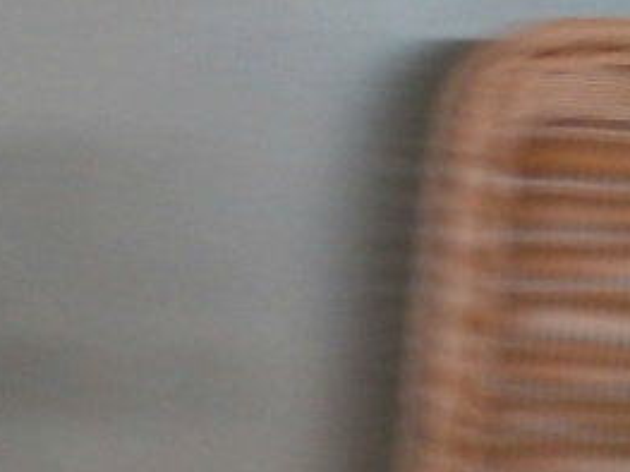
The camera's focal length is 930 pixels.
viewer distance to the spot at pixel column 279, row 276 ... 0.378m.
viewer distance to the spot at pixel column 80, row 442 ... 0.380m.
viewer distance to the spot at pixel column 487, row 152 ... 0.330m.
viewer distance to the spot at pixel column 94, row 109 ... 0.359m.
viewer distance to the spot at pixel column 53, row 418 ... 0.377m.
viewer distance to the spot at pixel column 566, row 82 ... 0.341m.
